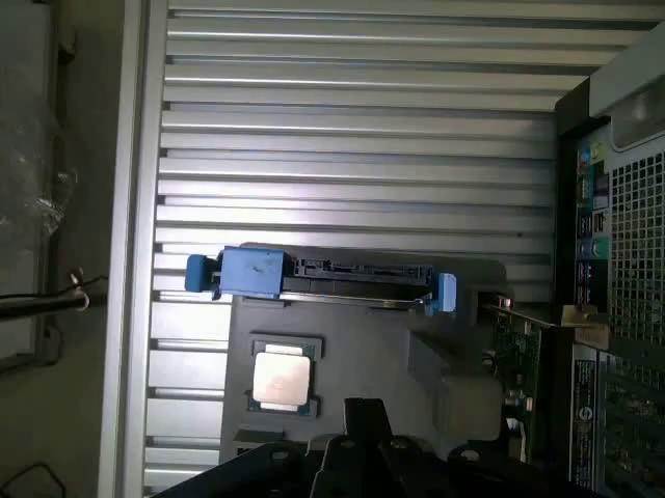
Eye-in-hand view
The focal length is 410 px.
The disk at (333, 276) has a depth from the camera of 17.7 centimetres.
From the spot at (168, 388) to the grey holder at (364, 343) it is 16.4 centimetres.
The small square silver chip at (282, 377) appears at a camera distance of 30.9 centimetres.
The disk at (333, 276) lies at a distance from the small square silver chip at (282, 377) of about 16.0 centimetres.
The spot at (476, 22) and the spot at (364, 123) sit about 13.0 centimetres from each other.
